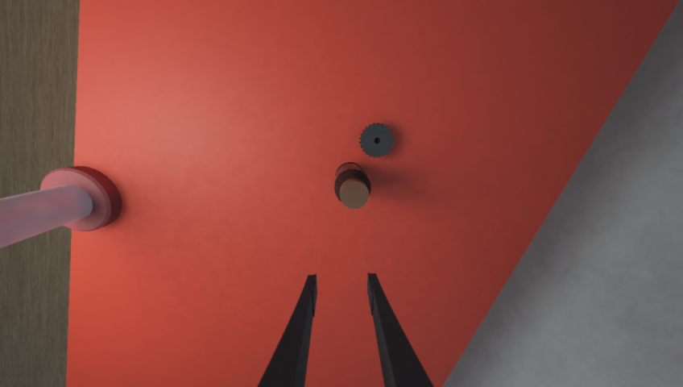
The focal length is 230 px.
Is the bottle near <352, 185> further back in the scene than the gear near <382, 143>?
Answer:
no
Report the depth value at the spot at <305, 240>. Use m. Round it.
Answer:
Looks like 0.36 m.
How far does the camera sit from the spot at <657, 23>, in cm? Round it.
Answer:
About 28 cm.
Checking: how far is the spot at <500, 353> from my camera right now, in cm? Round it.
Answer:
59 cm from the camera.
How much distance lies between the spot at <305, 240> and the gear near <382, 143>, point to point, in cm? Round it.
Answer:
Around 18 cm.
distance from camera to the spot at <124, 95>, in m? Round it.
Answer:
The depth is 0.30 m.
